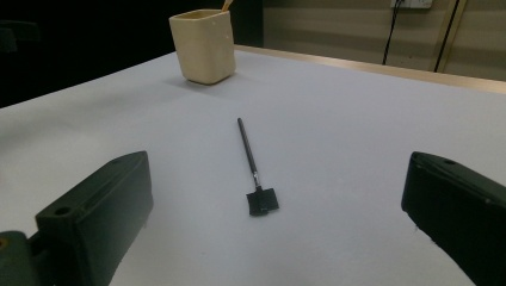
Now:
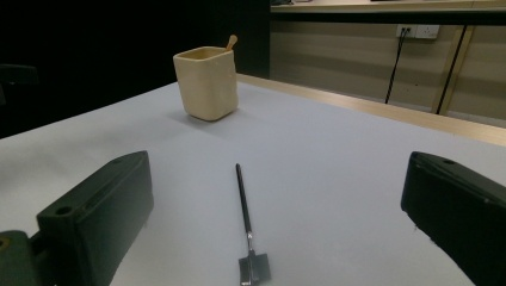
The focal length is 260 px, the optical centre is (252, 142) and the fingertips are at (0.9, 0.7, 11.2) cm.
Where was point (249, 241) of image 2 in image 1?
[256, 179]
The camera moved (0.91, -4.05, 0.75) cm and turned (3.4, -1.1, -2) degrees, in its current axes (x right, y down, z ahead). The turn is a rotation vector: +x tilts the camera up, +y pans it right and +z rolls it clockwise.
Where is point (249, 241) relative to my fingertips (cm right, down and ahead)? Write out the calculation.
Match in image 1: (256, 179)
Lens distortion: small
Without the rotation = (256, 179) rotated by (-3.4, 1.1, 2) degrees = (259, 195)
Disparity in y = 195 − 241 = -46 px
Pixels from centre = 195 − 142 = 53 px
Depth = (focal length × move down − pixels from centre × move ahead) / disparity = (260 × (-4.05) − 53 × 0.75) / (-46) = (-1053 − 39.75) / (-46) = -1092.75 / (-46) = 23.8 cm
Right of the camera = (x − centre x) × depth / focal length = (249 − 252) × 23.8 / 260 = -0.3 cm
Down from the camera = (y − centre y) × depth / focal length = (241 − 142) × 23.8 / 260 = 9.1 cm
From the fingertips = (right, down, depth) − fingertips = (-0.3, 9.1, 23.8) − (0.9, 0.7, 11.2) = (-1.2, 8.4, 12.6) cm
Would the fingertips close on that exact spot? no
